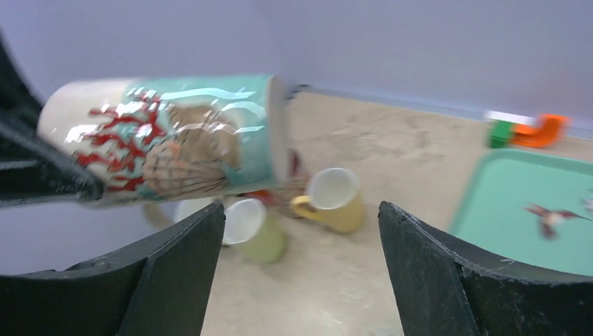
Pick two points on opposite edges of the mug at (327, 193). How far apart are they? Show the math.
True span ~ 10.3 cm
Edge pixels: (307, 185), (364, 209)
Span in the image = sqrt((364 - 307)**2 + (209 - 185)**2) = 62 px
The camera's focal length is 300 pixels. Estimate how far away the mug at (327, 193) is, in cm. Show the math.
Depth = focal length * true span / span in the image = 300 * 10.3 / 62 = 49.8 cm
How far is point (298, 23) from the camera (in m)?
0.724
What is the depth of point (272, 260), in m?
0.550
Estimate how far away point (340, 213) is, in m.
0.473
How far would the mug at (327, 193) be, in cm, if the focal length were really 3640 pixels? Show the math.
Depth = focal length * true span / span in the image = 3640 * 10.3 / 62 = 604.7 cm
